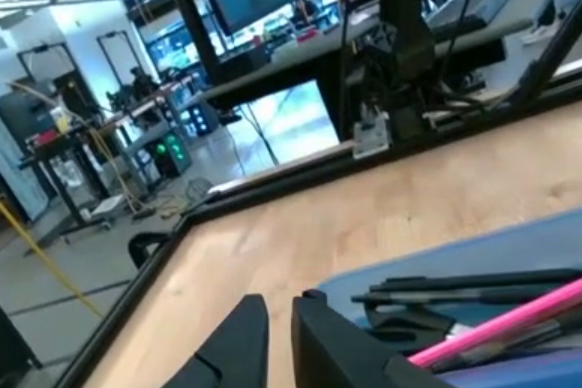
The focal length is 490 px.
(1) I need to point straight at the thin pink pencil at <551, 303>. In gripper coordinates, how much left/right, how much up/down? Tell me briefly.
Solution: Move 191mm to the right and 93mm down.
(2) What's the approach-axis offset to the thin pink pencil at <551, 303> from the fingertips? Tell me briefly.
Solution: That'd be 169mm.
